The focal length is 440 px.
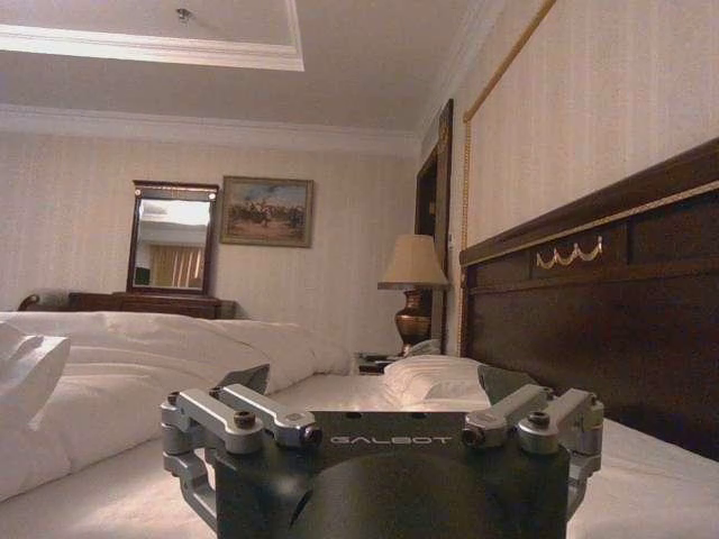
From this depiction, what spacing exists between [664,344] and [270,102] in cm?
315.8

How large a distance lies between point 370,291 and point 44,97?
299.3 centimetres

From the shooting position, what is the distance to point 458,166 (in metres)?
2.443

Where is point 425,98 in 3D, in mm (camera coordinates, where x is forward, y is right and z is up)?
(3174, 508, 1259)

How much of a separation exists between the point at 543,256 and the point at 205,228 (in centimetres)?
296.5

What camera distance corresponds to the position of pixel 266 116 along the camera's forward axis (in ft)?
11.796

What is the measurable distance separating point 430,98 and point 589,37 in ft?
6.711

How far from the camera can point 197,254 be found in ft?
11.868

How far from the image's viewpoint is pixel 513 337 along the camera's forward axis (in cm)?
149.0

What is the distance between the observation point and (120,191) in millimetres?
3644

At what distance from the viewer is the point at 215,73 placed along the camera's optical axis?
9.764 feet

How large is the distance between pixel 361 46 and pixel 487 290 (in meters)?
1.711

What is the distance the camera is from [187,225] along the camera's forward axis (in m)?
3.631

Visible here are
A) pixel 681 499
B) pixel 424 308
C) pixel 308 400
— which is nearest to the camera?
pixel 681 499

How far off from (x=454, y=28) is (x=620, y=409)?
2.193m

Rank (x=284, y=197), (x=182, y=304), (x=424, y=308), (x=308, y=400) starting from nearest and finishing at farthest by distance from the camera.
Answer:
1. (x=308, y=400)
2. (x=424, y=308)
3. (x=182, y=304)
4. (x=284, y=197)

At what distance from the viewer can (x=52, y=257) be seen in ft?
11.742

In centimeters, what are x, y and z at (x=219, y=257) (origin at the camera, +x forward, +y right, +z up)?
(364.6, -111.6, 12.3)

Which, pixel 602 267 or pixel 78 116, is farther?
pixel 78 116

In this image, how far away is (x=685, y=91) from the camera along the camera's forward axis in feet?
2.734

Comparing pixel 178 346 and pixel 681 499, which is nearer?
pixel 681 499

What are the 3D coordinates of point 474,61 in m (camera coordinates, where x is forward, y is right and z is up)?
(2.279, 0.623, 1.099)

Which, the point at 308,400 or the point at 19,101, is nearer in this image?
the point at 308,400
